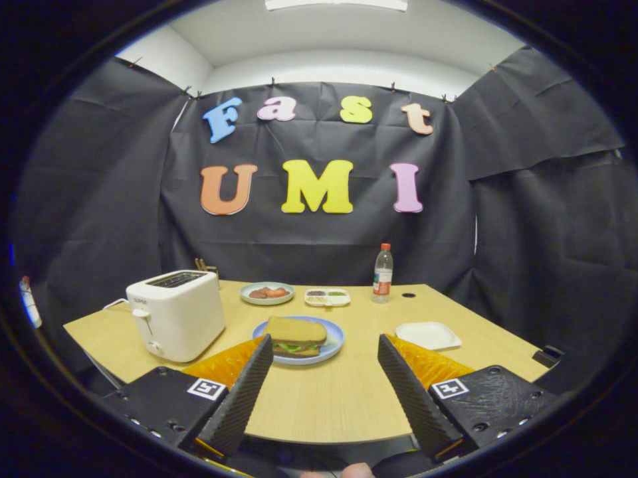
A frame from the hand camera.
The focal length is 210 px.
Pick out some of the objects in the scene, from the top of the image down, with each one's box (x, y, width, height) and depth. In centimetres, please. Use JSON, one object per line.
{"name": "yellow letter", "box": [340, 96, 33, 27], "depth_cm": 101.5}
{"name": "pink letter", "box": [257, 96, 39, 25], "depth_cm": 99.0}
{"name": "blue letter", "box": [203, 97, 39, 46], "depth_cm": 95.3}
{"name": "orange letter", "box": [401, 103, 33, 32], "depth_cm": 100.8}
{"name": "yellow letter", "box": [281, 159, 72, 55], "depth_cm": 105.6}
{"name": "pink letter", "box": [390, 163, 33, 49], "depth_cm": 107.1}
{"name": "orange letter", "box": [201, 165, 57, 50], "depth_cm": 98.4}
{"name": "plastic bottle", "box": [373, 243, 20, 60], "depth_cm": 69.8}
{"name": "white toaster", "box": [126, 270, 99, 92], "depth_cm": 26.9}
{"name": "white divided sauce dish", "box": [304, 288, 47, 19], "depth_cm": 72.3}
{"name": "blue plate", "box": [252, 315, 92, 50], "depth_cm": 41.0}
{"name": "sandwich", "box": [264, 317, 63, 41], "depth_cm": 36.9}
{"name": "white divided sauce dish", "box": [396, 322, 66, 29], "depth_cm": 41.7}

